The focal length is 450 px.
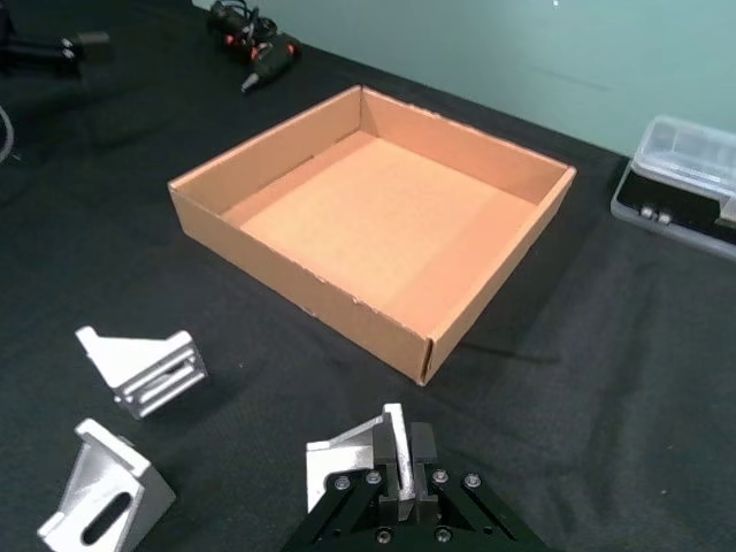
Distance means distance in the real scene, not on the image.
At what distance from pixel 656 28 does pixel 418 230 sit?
1.634ft

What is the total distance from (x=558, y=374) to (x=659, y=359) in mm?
66

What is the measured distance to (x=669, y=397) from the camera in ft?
0.810

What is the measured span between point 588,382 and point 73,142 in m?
0.440

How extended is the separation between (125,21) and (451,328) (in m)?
0.635

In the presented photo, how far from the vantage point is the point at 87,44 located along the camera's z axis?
0.990ft

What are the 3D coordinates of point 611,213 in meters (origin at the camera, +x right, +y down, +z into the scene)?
(0.196, -0.051, 0.361)

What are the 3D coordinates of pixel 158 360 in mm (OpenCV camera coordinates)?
(-96, 38, 206)

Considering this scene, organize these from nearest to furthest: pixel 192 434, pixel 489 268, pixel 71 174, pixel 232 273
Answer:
pixel 192 434, pixel 489 268, pixel 232 273, pixel 71 174

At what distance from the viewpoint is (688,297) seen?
301 millimetres

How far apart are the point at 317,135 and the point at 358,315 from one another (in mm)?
205

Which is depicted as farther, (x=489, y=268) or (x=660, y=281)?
(x=660, y=281)

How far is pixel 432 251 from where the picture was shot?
315 mm

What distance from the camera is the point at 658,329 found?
0.281 metres

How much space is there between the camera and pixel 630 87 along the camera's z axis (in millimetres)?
625

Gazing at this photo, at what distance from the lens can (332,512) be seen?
4.74 inches

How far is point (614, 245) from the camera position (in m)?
0.334

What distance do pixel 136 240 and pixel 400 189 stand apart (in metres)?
0.199

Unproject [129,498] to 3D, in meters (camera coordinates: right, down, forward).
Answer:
(-0.102, 0.095, 0.192)

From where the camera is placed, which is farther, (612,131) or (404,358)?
(612,131)

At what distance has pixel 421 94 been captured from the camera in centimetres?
48.9

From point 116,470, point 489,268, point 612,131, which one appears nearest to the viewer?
point 116,470
